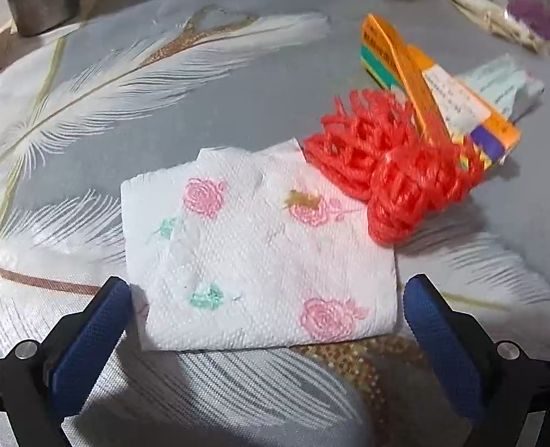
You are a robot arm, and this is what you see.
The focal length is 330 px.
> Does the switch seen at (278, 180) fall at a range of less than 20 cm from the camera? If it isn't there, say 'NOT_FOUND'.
NOT_FOUND
> What is the depth value of pixel (487, 109)? Tell me briefly.
Close to 15.0 cm.
> What depth would a depth sensor at the camera report for pixel (520, 111)? Tell me briefly.
Close to 18.3 cm.
> Estimate the distance that separates pixel (0, 166) and the paper napkin seen at (262, 257). Tell me briefly. If it isn't there, say 'NOT_FOUND'.
Close to 15.1 cm.
